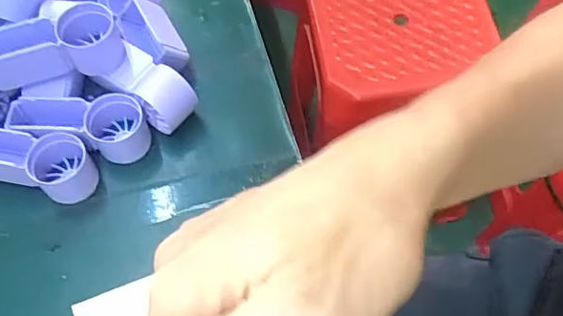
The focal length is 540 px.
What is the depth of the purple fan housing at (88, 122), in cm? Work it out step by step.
Endpoints: (12, 103), (150, 149)
Actual size ≈ 10.3 cm
Apparent size = sqrt((150 - 12)^2 + (149 - 103)^2) = 145 px
Distance = focal length * actual size / apparent size = 540 * 10.3 / 145 = 38.4 cm
